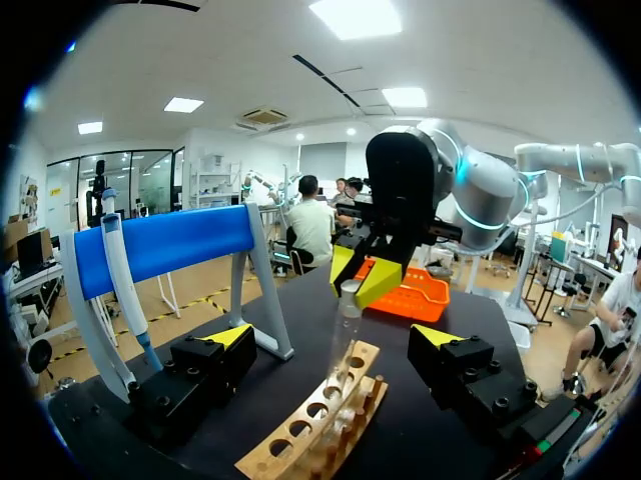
**Question:** Using depth, how far is the spot at pixel (292,88) from the tube near (343,336) in cm? Reply in plain English.
**Answer:** The direct distance between the spot at pixel (292,88) and the tube near (343,336) works out to 332.6 cm.

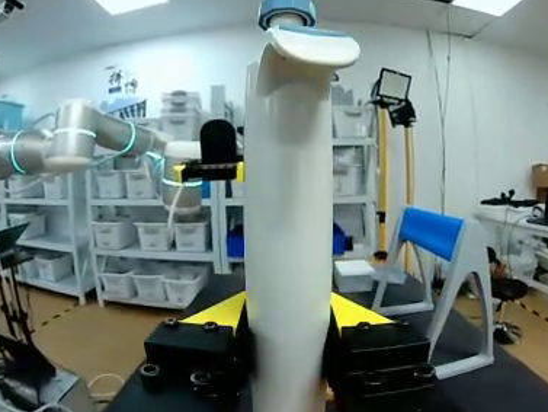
**Question:** Using depth, how far is the spot at pixel (339,121) from the spot at pixel (442,152) in cm? Reply in plain English.
**Answer:** The direct distance between the spot at pixel (339,121) and the spot at pixel (442,152) works out to 123.9 cm.

